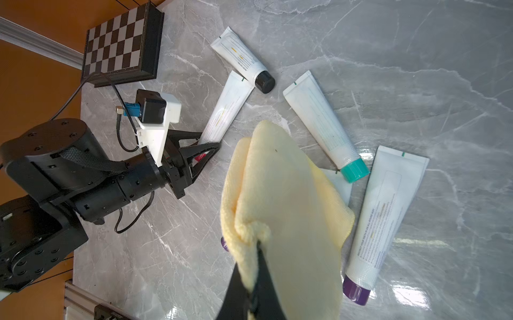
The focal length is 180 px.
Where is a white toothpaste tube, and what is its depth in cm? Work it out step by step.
Location: (398, 168)
Edges: (351, 300), (404, 152)
Apparent size = sqrt((404 - 351)^2 + (300 - 152)^2) = 157 px
Real size: about 17.5 cm
Depth = focal length * real size / apparent size = 180 * 17.5 / 157 = 20.1 cm
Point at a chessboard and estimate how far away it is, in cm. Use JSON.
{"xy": [121, 52], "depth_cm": 46.4}
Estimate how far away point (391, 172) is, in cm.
21.7
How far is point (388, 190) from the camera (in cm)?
21.3
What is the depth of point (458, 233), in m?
0.192
